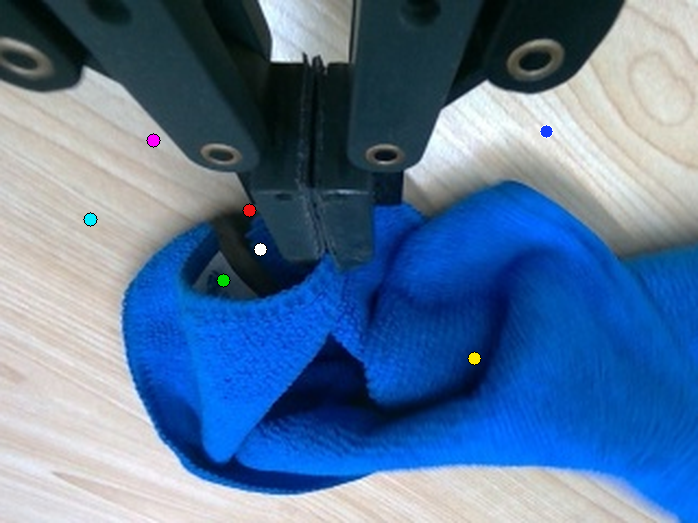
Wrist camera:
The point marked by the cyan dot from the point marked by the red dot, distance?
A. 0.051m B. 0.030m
A
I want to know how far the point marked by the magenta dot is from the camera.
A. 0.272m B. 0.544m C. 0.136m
C
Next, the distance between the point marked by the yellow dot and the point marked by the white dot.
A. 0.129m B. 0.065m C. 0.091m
B
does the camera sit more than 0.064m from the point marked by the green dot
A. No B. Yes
B
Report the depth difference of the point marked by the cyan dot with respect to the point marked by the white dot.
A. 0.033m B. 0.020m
B
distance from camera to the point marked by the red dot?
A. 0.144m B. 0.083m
A
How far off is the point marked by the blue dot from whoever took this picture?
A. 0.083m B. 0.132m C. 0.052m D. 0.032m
B
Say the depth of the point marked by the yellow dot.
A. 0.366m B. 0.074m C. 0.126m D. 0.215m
C
